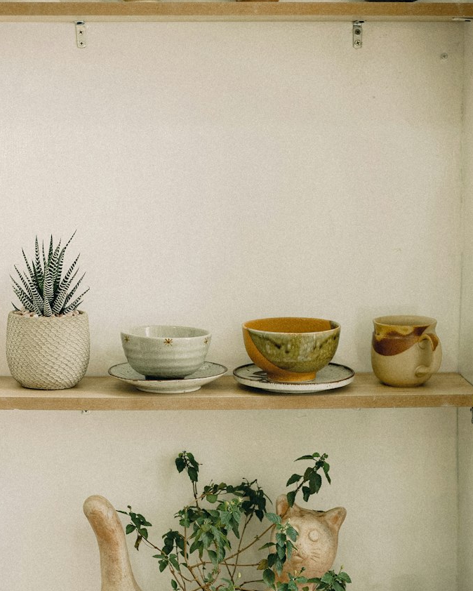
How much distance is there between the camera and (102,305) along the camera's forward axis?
2206 mm

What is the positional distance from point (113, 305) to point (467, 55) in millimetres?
871

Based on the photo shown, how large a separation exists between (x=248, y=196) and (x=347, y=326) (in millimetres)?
340

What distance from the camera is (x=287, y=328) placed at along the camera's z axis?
2.18 meters

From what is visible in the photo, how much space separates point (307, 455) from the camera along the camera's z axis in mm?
2194

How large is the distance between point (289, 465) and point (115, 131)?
2.56 feet

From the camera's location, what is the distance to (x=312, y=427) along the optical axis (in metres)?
2.25

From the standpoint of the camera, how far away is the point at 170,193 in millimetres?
2203

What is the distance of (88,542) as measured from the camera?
222cm

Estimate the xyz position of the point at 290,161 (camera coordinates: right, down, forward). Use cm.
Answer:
(11, -27, 222)

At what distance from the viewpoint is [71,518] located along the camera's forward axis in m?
2.22

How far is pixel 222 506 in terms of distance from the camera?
2.07 m

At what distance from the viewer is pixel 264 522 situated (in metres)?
2.24

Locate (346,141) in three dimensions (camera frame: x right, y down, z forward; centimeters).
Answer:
(22, -31, 222)

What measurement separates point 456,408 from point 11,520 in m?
0.96

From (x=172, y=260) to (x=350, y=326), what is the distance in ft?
1.30

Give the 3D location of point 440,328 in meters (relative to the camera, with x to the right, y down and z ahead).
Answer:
(0.42, 0.07, 2.25)

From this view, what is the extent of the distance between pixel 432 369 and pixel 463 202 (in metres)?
0.38
